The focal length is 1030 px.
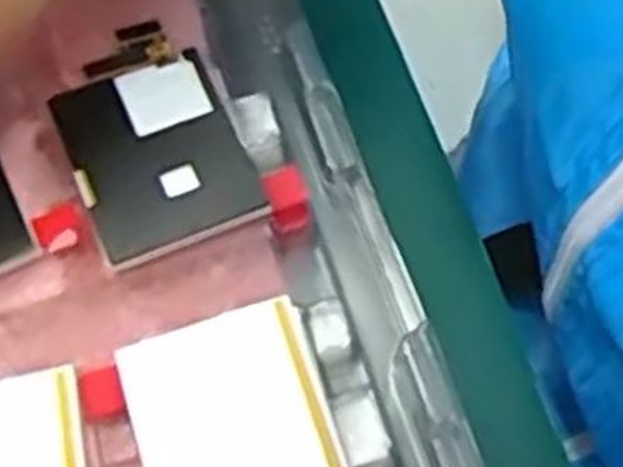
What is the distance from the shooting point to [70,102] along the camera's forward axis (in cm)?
23.5

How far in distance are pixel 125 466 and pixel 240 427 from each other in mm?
22

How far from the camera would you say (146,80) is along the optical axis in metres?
0.239

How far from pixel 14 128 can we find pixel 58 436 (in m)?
0.078

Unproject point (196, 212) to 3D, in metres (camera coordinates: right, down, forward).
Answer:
(-0.024, -0.005, 0.220)

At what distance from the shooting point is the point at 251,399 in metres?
0.200

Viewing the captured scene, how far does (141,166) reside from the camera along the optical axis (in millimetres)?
226

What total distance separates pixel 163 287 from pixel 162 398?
28 millimetres

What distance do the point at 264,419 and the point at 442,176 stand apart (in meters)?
0.148

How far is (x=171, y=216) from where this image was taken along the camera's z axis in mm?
219

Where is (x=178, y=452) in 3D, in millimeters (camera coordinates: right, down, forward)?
(-24, 40, 196)

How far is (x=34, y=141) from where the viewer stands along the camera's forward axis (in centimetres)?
24.0

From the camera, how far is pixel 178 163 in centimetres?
22.6

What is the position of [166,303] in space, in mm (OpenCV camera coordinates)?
(-30, 14, 219)

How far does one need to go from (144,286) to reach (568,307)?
101mm

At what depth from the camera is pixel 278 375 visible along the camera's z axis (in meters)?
0.201

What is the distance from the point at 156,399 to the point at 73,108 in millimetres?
72

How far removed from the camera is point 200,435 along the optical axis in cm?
19.8
